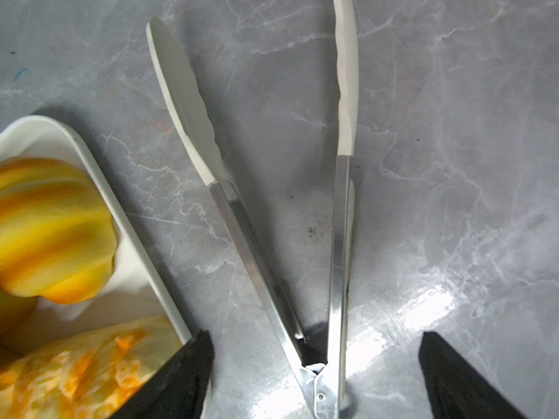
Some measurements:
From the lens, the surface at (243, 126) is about 0.16 meters away.
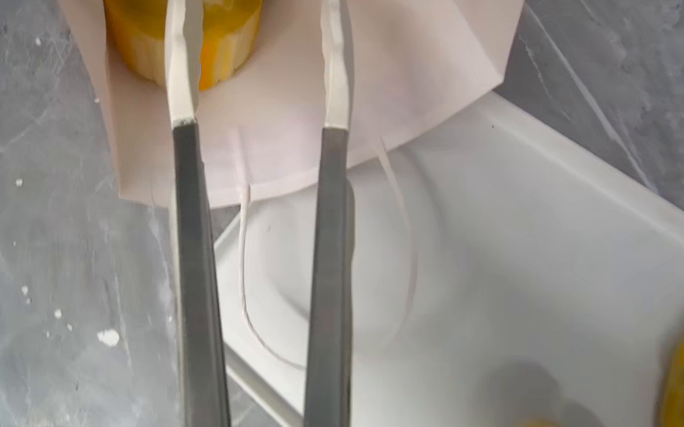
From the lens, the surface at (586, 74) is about 0.32 meters away.
